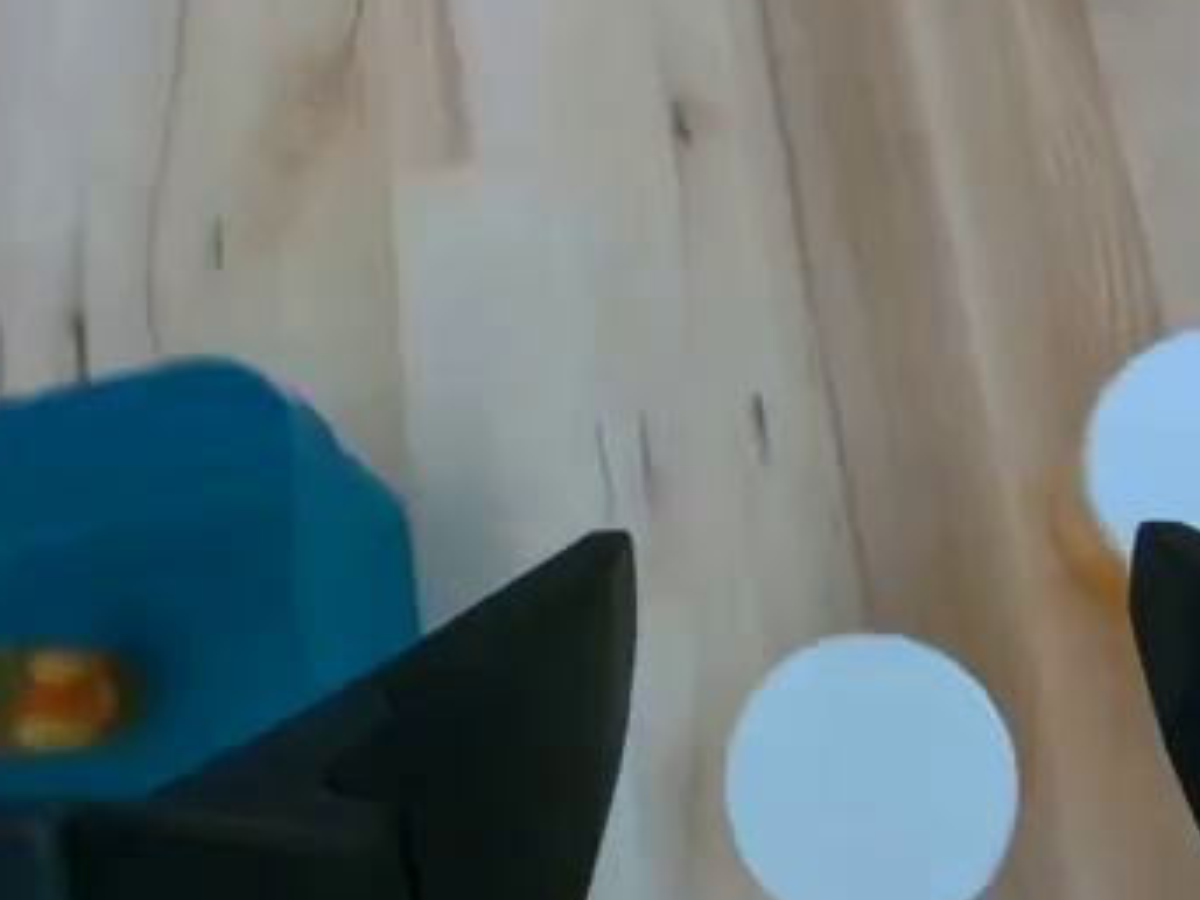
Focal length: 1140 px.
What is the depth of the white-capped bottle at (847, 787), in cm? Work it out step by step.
Real size ≈ 4.6 cm
Endpoints: (725, 787), (1019, 787)
Apparent size = 1019 - 725 = 294 px
Distance from the camera = focal length · real size / apparent size = 1140 · 4.6 / 294 = 17.8 cm
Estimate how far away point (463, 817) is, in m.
0.065
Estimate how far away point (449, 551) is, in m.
0.259
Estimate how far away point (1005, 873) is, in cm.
23.1
